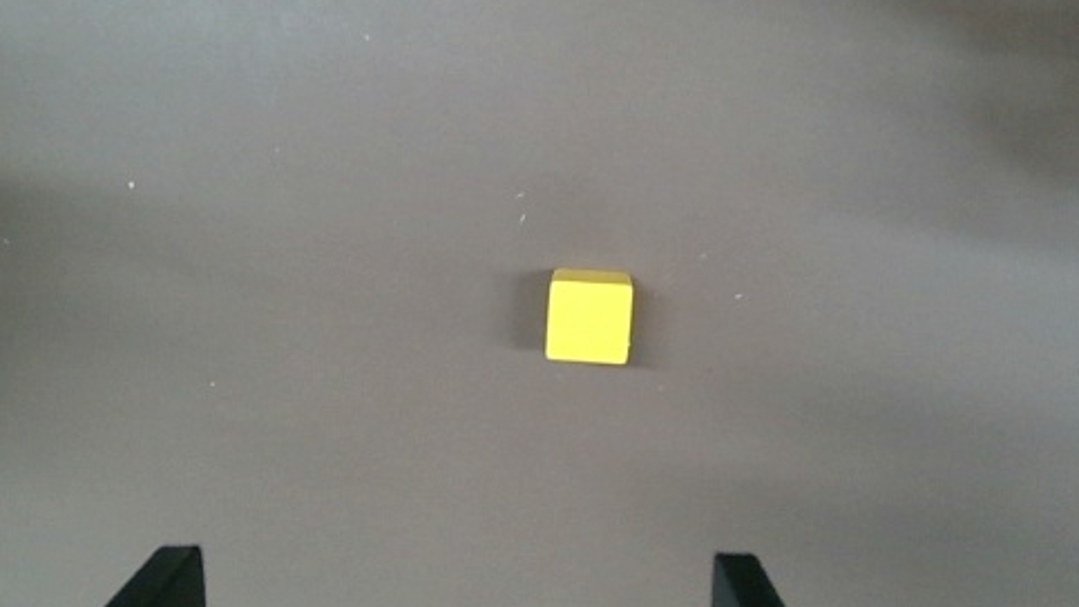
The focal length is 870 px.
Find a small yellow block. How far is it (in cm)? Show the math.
Pixel: (590, 302)
Edge pixels: (586, 362), (593, 271)
Size in the image = sqrt((593 - 586)**2 + (362 - 271)**2) = 91 px
Physical size ~ 5.7 cm
Depth = focal length * physical size / size in the image = 870 * 5.7 / 91 = 54.5 cm
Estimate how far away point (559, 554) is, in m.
0.599
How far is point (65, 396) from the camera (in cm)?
61.4
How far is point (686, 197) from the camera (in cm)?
55.4
